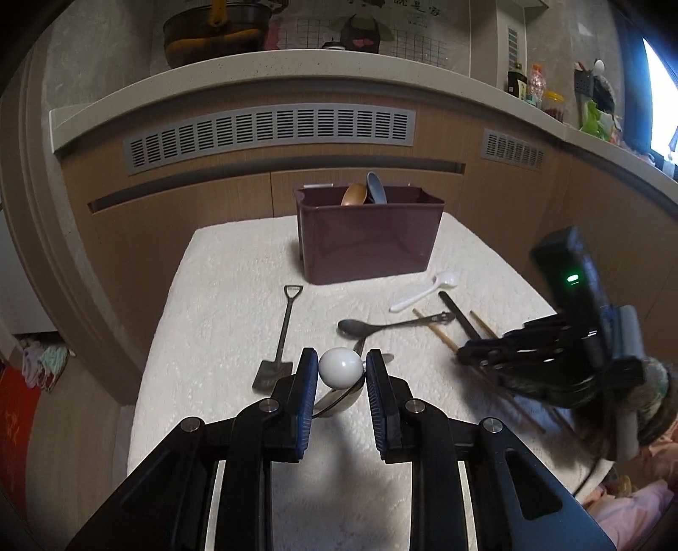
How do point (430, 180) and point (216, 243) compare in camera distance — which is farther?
point (430, 180)

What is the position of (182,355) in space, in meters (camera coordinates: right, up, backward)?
(-0.163, -0.071, -0.229)

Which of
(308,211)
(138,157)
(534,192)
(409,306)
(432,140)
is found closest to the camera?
(308,211)

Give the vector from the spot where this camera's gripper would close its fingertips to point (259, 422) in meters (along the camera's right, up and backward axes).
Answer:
(-0.024, -0.006, 0.063)

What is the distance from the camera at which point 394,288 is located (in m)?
0.330

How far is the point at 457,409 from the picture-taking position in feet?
0.644

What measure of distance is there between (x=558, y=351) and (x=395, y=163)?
1.561 ft

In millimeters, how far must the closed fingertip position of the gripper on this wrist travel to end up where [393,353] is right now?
133

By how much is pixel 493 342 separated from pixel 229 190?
0.491m

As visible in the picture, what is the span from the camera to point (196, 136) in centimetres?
36.4

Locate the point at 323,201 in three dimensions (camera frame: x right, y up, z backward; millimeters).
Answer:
(-21, 113, -332)

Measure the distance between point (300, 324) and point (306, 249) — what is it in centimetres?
8.8

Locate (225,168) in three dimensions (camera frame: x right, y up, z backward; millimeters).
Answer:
(-217, 225, -425)

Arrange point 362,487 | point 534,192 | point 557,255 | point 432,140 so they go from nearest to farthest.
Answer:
1. point 557,255
2. point 362,487
3. point 432,140
4. point 534,192

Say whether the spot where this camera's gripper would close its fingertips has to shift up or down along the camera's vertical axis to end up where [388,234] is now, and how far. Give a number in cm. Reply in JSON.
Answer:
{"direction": "up", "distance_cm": 9.7}

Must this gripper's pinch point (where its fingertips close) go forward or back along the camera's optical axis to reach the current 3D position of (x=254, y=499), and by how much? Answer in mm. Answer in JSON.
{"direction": "back", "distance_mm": 90}

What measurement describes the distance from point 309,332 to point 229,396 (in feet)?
0.347

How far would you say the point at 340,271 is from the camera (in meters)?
0.323

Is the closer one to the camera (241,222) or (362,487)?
(362,487)

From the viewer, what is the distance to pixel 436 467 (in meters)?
0.049

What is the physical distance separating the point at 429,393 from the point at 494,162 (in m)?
0.603

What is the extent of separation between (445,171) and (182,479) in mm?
648

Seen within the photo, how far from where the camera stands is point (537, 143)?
0.499m

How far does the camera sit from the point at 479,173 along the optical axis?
53.7 cm

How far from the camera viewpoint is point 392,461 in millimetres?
66

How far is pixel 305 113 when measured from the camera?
0.393 meters

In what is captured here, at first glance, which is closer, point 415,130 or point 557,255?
point 557,255
